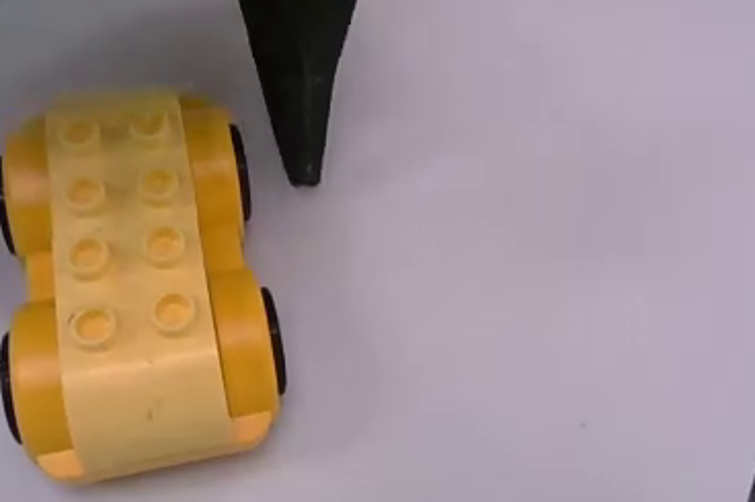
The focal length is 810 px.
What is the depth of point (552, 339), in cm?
21.9
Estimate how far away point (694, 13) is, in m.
0.287
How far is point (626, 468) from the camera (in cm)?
20.3
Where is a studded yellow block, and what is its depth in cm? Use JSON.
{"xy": [142, 347], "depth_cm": 16.4}
